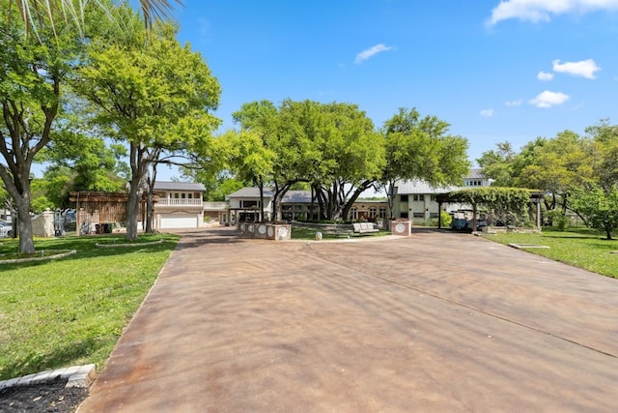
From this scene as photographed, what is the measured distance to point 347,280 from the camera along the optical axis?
27.2 feet

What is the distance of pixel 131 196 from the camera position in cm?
1789

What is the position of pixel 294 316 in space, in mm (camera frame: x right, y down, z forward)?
(-237, 1862, 5574)

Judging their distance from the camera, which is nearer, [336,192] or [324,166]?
[324,166]

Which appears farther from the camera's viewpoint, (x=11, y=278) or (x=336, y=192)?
(x=336, y=192)

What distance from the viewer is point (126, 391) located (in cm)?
343

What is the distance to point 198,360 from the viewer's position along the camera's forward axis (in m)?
4.04

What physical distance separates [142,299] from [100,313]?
1003 millimetres

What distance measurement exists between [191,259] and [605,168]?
36589 mm

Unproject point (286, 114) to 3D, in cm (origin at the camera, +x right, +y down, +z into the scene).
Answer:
(-167, -674, 2420)

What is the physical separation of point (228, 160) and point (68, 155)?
8.25 meters

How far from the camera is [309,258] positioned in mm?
12047

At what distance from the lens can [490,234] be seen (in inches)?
914

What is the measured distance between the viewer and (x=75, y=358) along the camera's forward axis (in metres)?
4.07

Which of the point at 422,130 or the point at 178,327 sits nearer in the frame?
the point at 178,327

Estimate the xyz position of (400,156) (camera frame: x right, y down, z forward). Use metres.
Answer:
(6.86, -3.77, 24.77)

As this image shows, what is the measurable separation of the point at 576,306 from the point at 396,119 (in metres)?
24.8

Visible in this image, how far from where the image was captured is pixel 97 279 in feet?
27.8

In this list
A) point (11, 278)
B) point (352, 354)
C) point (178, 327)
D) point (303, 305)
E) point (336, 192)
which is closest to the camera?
point (352, 354)

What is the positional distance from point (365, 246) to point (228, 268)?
810cm

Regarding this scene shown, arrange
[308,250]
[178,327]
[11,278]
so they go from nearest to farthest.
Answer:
1. [178,327]
2. [11,278]
3. [308,250]

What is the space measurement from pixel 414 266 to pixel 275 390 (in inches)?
309

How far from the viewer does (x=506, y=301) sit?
6.59m
